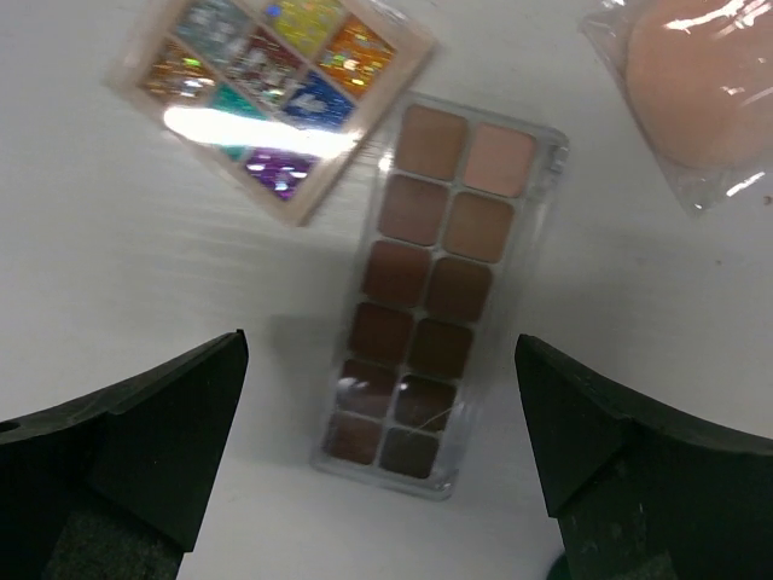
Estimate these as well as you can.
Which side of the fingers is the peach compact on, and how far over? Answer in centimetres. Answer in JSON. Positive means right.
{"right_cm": 9.5}
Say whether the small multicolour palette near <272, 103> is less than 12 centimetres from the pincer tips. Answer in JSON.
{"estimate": true}
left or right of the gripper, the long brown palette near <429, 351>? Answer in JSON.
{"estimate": "right"}
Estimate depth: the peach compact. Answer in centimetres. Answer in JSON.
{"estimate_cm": 13.5}
